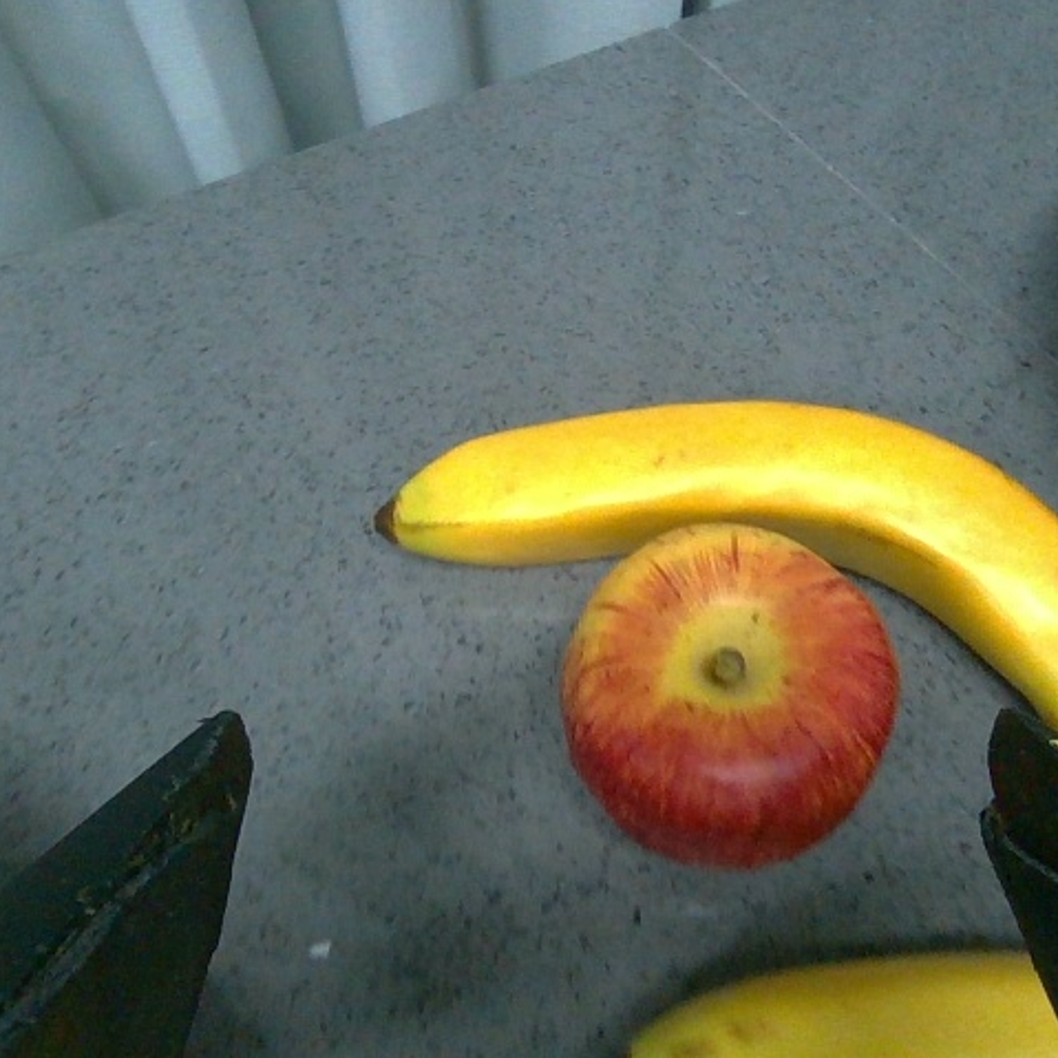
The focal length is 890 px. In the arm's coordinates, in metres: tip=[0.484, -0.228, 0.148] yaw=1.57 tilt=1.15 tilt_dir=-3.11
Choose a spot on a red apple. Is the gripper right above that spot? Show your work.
Red apple: pixel (732, 688)
Where the gripper would land: (587, 940)
Gap right in the image ~ 0.027 m
Gap up in the image ~ 0.031 m
Image right, in the arm's axes = (cos(yaw), sin(yaw)) = (cos(1.57), sin(1.57)) = (0.001, 1.000)
Image up, in the arm's axes = (-sin(yaw), cos(yaw)) = (-1.000, 0.001)
Move = gap right * image right + gap up * image up = 0.027 * (0.001, 1.000) + 0.031 * (-1.000, 0.001) = (-0.031, 0.027) m
Target = tip + move = (0.484, -0.228) + (-0.031, 0.027) = (0.453, -0.201) m
Distance to move = sqrt((-0.031)**2 + 0.027**2) = 0.041 m
Lined up (within 0.02 m)? 0.041 >= 0.02, so no
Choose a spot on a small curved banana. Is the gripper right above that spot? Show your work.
Small curved banana: pixel (789, 493)
Where the gripper would land: (587, 940)
Gap right in the image ~ 0.053 m
Gap up in the image ~ 0.095 m
Image right, in the arm's axes = (cos(yaw), sin(yaw)) = (cos(1.57), sin(1.57)) = (0.001, 1.000)
Image up, in the arm's axes = (-sin(yaw), cos(yaw)) = (-1.000, 0.001)
Move = gap right * image right + gap up * image up = 0.053 * (0.001, 1.000) + 0.095 * (-1.000, 0.001) = (-0.095, 0.053) m
Target = tip + move = (0.484, -0.228) + (-0.095, 0.053) = (0.389, -0.175) m
Distance to move = sqrt((-0.095)**2 + 0.053**2) = 0.109 m
Lined up (within 0.02 m)? 0.109 >= 0.02, so no
